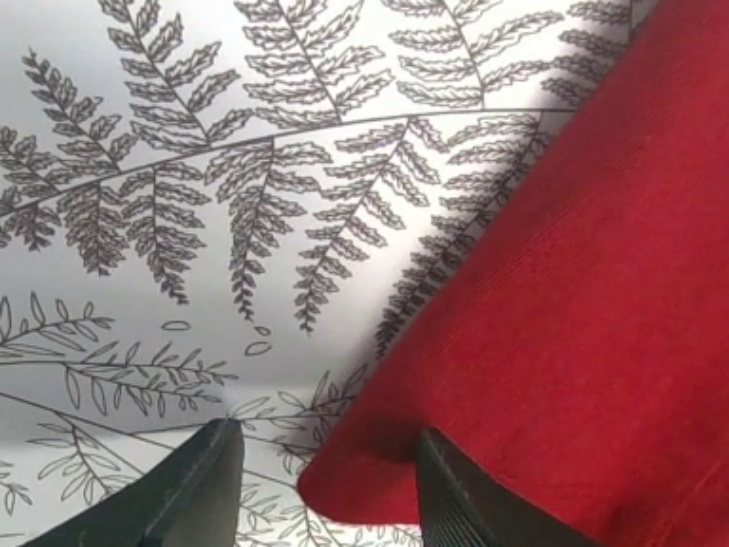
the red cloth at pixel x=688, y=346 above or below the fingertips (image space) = above
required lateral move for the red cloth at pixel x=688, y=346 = right
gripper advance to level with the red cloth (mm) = 24
